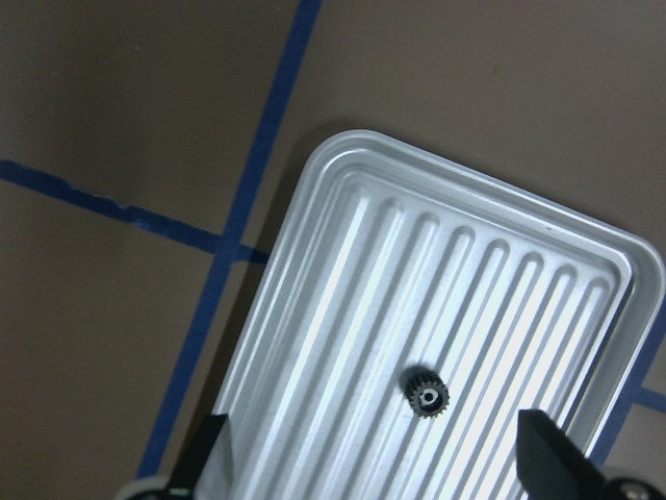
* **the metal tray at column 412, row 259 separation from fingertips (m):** 0.11
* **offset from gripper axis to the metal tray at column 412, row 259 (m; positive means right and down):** [0.03, -0.04]
